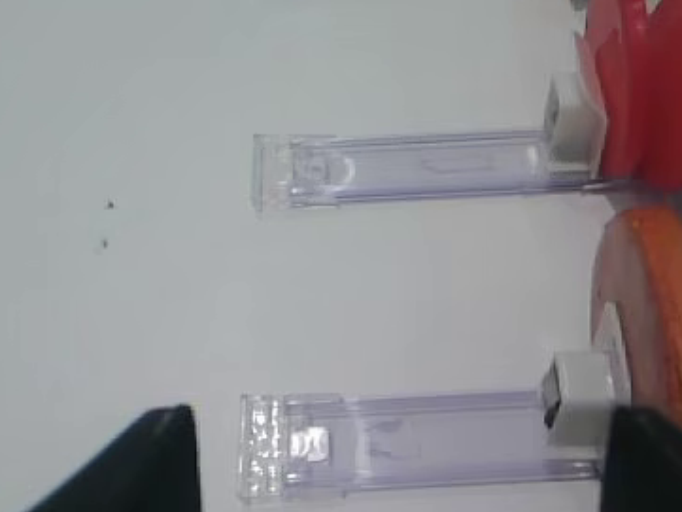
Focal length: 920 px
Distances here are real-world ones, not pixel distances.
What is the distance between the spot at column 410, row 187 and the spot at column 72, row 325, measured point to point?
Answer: Approx. 14.9 cm
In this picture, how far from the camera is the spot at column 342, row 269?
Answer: Approx. 37.9 cm
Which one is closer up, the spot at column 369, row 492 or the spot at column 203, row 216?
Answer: The spot at column 369, row 492
